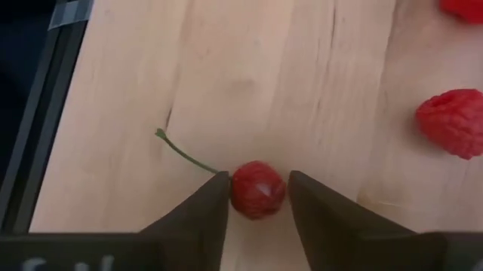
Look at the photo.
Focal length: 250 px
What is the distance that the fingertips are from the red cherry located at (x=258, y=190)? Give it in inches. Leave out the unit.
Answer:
0.5
